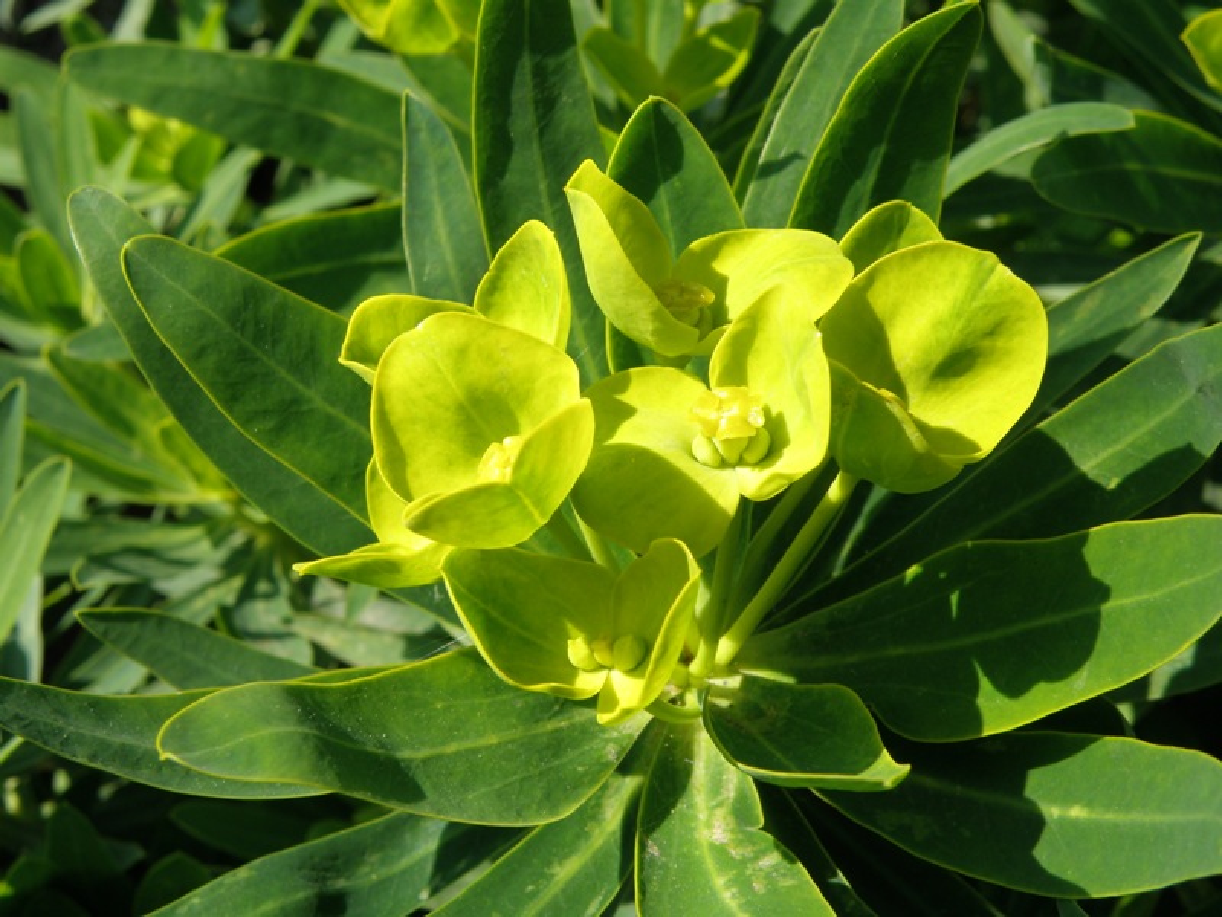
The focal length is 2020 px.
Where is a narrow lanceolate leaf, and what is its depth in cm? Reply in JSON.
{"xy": [411, 743], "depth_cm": 18.4}
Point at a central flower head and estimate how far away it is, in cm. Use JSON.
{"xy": [729, 427], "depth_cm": 16.9}
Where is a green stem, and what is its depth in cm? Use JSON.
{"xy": [787, 567], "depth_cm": 18.8}
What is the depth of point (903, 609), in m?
0.195
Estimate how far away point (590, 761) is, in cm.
19.4
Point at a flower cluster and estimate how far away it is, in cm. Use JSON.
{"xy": [668, 431], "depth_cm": 17.4}
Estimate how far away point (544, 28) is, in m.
0.203
